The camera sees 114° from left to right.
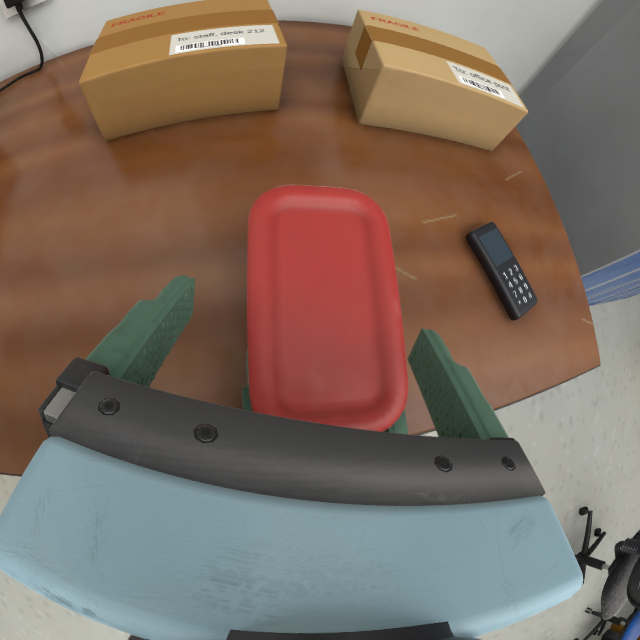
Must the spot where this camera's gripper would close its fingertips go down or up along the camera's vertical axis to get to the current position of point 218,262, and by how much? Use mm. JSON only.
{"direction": "up", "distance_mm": 49}

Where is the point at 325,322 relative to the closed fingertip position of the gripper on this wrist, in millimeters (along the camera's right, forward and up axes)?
(9, 44, -1)

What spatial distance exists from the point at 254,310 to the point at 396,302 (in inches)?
3.53

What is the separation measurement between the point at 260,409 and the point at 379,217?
0.150m

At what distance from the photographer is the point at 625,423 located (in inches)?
54.73

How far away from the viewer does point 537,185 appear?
370 millimetres

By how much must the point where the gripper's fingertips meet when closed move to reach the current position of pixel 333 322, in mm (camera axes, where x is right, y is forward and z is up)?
(14, 45, -1)

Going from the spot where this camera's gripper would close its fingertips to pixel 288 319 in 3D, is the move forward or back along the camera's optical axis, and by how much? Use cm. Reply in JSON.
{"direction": "forward", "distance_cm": 4.0}

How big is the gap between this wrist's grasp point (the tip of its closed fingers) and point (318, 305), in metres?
0.047

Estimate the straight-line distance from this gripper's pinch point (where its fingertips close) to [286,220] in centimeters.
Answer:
8.8

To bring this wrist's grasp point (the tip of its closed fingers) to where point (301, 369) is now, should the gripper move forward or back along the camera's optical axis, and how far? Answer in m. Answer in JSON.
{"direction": "forward", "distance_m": 0.035}

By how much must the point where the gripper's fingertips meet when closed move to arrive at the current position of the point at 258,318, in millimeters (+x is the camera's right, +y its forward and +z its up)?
(-30, 32, 2)

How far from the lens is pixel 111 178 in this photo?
25.5 cm

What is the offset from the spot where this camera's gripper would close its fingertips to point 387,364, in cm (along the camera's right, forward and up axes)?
(4.7, 4.3, -2.7)

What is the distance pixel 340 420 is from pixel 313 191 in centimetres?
15.1

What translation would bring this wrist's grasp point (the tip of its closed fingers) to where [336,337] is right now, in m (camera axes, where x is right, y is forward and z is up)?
(0.016, 0.043, -0.010)

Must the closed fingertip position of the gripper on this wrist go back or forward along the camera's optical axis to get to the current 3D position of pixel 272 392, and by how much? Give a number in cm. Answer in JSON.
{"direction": "forward", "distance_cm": 2.6}

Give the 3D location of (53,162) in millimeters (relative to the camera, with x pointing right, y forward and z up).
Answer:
(-301, 245, 178)

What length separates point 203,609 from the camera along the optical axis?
28mm

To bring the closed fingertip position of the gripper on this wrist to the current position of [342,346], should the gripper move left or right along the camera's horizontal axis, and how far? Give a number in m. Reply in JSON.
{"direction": "right", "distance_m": 0.019}
